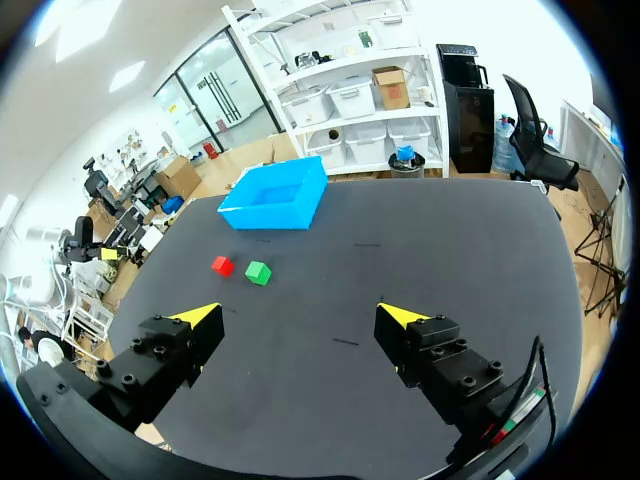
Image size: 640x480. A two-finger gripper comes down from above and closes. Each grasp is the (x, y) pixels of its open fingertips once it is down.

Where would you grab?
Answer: [[250, 288], [267, 262]]

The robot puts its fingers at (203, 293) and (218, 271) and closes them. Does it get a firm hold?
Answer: No

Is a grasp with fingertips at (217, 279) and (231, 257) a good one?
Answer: Yes

